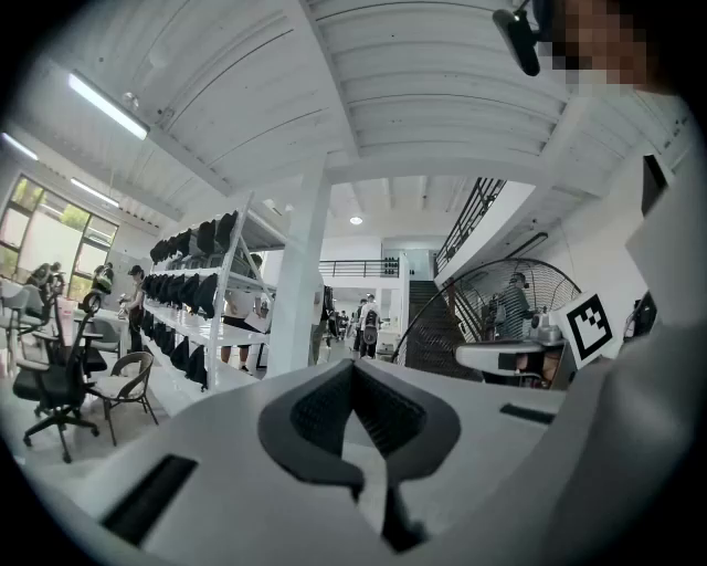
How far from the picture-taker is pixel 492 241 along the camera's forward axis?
2.55 m

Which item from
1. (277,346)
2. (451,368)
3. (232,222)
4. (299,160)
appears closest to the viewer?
(232,222)

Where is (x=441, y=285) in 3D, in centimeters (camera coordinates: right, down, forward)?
(332.3, 17.4, 597.3)

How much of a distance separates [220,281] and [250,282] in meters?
0.24

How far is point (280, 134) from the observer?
1.26 meters

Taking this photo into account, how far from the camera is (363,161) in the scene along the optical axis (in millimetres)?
1378

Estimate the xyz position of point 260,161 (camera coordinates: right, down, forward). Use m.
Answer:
(-1.126, -1.423, 1.574)

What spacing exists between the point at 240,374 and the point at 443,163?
2688 mm

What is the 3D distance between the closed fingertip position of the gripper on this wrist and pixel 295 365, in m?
1.24

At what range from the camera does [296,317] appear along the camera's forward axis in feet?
3.78

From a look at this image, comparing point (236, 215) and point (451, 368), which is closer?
point (236, 215)

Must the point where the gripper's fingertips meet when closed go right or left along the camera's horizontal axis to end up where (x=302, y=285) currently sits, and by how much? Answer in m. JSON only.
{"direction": "left", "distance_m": 0.403}

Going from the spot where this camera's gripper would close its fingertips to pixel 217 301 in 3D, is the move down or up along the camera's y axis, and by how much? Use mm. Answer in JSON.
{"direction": "down", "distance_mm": 61}

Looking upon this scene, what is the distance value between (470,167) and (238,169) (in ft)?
8.69

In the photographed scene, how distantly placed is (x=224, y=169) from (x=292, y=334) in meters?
2.25

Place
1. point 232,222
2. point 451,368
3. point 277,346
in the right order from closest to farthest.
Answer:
1. point 232,222
2. point 277,346
3. point 451,368

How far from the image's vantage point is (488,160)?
43.07 inches

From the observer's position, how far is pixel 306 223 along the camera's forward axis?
130.9 centimetres

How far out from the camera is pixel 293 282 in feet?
3.95

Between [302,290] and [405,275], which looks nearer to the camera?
[302,290]

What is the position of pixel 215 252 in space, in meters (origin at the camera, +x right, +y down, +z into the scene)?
(-0.986, -0.204, 0.974)

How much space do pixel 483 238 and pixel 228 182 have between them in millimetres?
4414

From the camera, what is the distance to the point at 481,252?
3.13 metres

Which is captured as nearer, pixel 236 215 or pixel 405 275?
pixel 236 215

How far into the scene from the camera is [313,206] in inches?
52.83

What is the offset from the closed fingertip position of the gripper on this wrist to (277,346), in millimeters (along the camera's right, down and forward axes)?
(-576, 430, 1009)

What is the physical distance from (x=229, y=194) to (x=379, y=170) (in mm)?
2111
